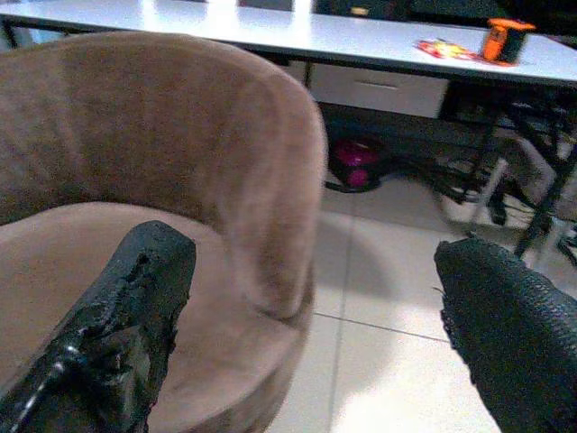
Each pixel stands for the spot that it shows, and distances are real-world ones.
Measured point to point, the spot at pixel (505, 257) and the spot at pixel (261, 319) are 587 mm apart.
In the comparison between the spot at pixel (505, 257) and the spot at pixel (237, 344), the closer to the camera is the spot at pixel (505, 257).
From the lens, the spot at pixel (275, 406) is about 743 mm away.
In the real scene, the spot at pixel (237, 344) and the spot at pixel (275, 406) are separated by 246 mm, point to point.
Measured in 3D, the distance from the spot at pixel (242, 105) to the spot at pixel (217, 418) is 525 mm.
Of the two, the spot at pixel (217, 418) and the spot at pixel (261, 319), the one nearest the camera is the spot at pixel (217, 418).
The camera is separated from the spot at pixel (242, 105) by 693 mm.
The spot at pixel (234, 373) lies at roughly 554 mm from the camera.
